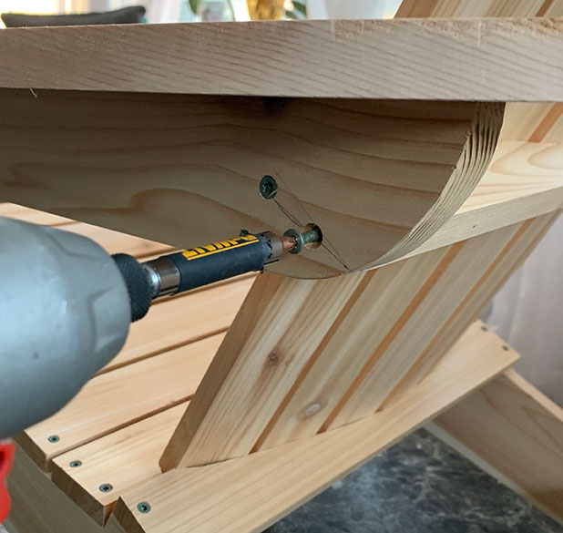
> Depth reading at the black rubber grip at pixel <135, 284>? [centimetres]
36.3 cm
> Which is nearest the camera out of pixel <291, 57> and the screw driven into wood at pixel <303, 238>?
Pixel <291, 57>
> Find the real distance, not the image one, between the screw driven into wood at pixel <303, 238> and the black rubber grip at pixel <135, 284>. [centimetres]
12.6 cm
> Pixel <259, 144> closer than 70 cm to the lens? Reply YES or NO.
YES
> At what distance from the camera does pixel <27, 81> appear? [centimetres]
46.3 cm
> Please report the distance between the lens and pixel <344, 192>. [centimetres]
45.3 cm
